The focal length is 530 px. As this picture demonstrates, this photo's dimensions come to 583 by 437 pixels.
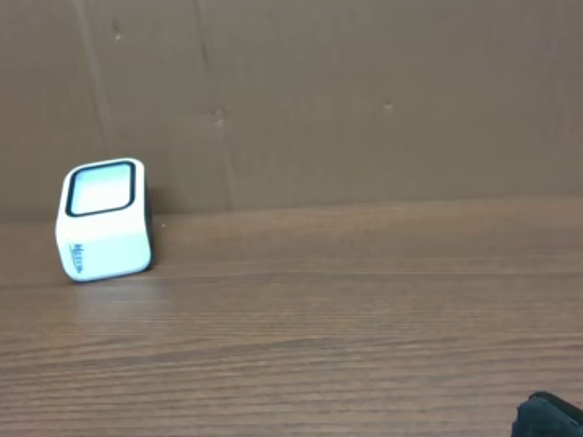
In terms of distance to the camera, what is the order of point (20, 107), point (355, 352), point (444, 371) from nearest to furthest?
point (444, 371) → point (355, 352) → point (20, 107)

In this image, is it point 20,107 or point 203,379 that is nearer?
point 203,379

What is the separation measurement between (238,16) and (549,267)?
393mm

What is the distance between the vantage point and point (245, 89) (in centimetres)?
59.3

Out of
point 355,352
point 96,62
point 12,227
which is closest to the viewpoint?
point 355,352

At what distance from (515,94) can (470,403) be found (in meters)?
0.356

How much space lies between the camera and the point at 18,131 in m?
0.655

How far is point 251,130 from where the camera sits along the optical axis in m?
0.613

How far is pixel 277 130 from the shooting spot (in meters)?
0.609

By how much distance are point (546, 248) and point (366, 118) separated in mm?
226

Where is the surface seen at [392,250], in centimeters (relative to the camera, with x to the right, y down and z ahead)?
(9.9, 3.1, 52.4)

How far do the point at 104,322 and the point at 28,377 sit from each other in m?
0.079

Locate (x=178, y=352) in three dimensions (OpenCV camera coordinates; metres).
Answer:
(-0.089, 0.106, 0.410)

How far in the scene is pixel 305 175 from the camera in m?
0.628

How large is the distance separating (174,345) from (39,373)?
0.350 ft

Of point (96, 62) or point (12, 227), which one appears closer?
point (96, 62)

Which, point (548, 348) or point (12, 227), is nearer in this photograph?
point (548, 348)

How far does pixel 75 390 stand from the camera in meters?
0.380

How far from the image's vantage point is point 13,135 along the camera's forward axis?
65.8 cm

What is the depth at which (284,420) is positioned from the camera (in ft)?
1.099

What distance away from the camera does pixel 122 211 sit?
52.3 cm

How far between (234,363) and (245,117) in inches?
12.30

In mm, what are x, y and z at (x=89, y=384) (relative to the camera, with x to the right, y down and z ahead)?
(-151, 124, 384)
